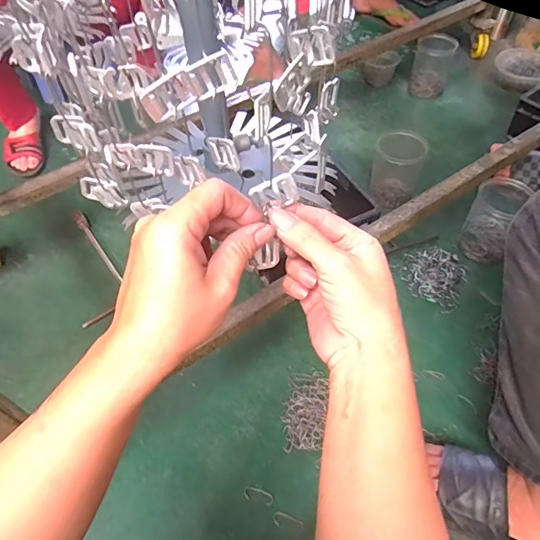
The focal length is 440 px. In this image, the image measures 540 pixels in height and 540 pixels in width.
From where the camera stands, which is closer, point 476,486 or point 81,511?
point 81,511

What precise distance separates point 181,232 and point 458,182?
69.5cm

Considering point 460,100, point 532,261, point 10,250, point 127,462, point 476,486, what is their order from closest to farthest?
point 532,261, point 476,486, point 127,462, point 10,250, point 460,100

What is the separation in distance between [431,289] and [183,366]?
499 mm

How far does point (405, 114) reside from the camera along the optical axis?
1246 millimetres

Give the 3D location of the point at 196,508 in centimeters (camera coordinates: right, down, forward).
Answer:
(-10.6, 34.5, 63.7)

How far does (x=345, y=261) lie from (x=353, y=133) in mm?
1004

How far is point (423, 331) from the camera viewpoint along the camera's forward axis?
79.9 centimetres

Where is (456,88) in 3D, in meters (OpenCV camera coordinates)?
(0.549, -0.535, 1.297)

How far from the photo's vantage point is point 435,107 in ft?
4.088

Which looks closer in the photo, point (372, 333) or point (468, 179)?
point (372, 333)

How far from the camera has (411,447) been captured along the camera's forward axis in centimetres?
24.3

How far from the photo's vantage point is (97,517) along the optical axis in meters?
0.637

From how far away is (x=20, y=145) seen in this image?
3.711ft

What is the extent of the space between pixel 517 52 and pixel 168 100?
143.2cm

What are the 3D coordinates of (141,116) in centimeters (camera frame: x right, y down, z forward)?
(-13.3, -15.9, 45.4)

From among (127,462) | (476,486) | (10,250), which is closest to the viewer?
(476,486)

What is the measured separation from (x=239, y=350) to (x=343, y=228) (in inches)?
19.98

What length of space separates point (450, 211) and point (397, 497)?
869 millimetres

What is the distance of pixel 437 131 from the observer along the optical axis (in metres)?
1.166

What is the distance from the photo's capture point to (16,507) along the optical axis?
235 mm

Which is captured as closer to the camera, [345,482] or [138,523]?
[345,482]

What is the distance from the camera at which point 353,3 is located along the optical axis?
5.154 ft
